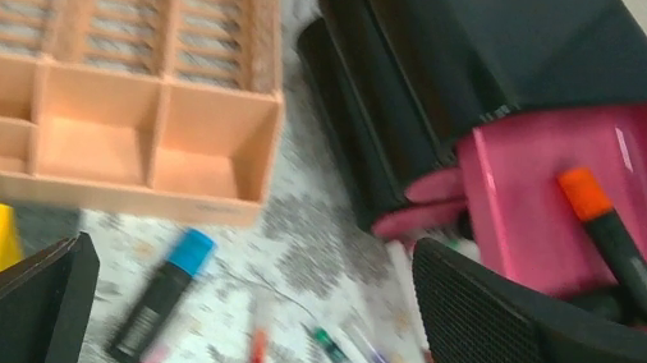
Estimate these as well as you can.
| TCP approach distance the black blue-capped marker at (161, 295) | 10 centimetres |
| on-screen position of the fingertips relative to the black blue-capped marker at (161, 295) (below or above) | Above |
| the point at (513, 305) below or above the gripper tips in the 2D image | Below |
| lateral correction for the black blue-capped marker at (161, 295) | Left: 6 centimetres |
